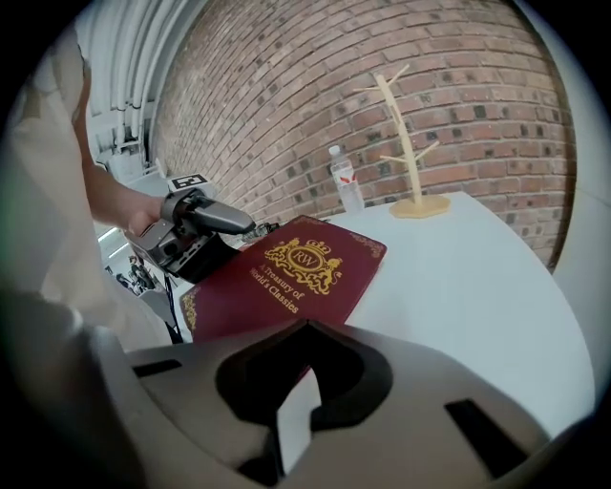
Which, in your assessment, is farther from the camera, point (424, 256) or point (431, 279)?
point (424, 256)

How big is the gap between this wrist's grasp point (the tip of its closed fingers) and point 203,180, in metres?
0.248

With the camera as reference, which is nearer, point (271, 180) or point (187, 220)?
point (187, 220)

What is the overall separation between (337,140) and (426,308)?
0.529m

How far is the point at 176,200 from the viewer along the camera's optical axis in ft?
0.486

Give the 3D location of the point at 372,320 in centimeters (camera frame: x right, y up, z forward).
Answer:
(7.1, -7.9, 14.1)

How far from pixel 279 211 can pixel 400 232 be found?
0.595m

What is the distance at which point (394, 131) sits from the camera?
32.5cm

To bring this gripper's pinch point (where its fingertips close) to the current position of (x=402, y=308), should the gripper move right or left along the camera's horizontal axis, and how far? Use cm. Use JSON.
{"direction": "right", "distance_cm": 11.1}

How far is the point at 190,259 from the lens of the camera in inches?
6.29

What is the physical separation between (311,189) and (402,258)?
1.559 ft

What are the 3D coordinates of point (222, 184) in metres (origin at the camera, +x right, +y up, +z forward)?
(-0.563, 0.417, 0.833)

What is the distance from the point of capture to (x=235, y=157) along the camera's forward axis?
0.661 m

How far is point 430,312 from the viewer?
11.4 cm

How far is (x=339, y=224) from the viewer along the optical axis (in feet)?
1.447

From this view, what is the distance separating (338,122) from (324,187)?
0.795 ft

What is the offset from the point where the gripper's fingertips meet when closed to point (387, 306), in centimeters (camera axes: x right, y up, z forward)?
(9.8, -1.4, 4.1)

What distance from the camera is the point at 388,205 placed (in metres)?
0.420

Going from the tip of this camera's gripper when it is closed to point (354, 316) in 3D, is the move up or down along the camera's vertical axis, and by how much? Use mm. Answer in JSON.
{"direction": "down", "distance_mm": 28}

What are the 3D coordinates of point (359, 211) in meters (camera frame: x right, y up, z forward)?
(0.170, 0.120, 0.455)

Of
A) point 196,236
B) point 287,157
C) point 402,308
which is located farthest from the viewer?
point 287,157

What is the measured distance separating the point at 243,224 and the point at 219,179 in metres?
0.943

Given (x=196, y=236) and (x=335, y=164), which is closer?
(x=196, y=236)

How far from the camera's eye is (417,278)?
15.8 centimetres

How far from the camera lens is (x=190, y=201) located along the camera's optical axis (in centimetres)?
16.5

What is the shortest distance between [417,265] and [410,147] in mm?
275

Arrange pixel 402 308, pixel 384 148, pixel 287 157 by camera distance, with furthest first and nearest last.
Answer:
pixel 287 157 → pixel 384 148 → pixel 402 308
